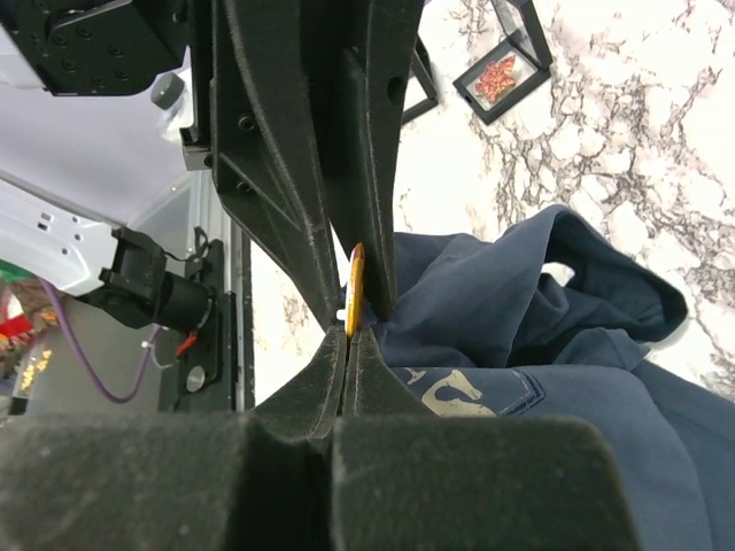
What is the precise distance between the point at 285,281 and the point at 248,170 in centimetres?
34.1

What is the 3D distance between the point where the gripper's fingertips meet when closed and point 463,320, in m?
0.064

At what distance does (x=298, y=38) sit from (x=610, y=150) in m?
0.292

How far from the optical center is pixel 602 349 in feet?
0.800

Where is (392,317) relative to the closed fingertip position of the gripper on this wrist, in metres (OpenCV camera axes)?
(0.015, -0.004, 0.035)

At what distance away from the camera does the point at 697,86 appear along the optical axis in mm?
319

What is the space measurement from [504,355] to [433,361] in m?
0.041

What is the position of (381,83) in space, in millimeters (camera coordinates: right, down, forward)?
(4, -65, 151)

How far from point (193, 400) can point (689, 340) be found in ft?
1.550

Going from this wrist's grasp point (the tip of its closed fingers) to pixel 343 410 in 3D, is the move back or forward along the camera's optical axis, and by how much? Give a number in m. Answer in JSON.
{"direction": "back", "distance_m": 0.067}

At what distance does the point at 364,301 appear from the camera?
0.550 ft

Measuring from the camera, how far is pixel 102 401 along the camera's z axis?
2.060 feet

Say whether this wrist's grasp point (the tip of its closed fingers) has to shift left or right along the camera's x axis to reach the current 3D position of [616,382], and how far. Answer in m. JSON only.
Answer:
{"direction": "right", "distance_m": 0.118}

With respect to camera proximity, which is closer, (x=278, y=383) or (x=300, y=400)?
(x=300, y=400)

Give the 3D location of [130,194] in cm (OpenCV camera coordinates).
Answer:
(-41.1, -14.3, 76.5)

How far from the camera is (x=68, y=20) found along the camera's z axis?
7.63 inches

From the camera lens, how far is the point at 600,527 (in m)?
0.029

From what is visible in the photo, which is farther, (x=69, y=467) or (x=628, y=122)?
(x=628, y=122)

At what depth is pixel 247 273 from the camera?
21.51 inches

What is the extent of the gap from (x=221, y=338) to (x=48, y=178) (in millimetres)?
448

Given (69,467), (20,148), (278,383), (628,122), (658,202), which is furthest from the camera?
(20,148)

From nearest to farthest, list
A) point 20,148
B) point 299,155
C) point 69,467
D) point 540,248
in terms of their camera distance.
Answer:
point 69,467
point 299,155
point 540,248
point 20,148

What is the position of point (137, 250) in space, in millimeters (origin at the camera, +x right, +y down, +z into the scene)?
(-243, -28, 467)

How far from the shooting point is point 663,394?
10.36 inches

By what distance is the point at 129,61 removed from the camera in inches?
8.36

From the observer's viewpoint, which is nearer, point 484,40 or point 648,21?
point 648,21

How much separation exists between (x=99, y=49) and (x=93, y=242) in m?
0.275
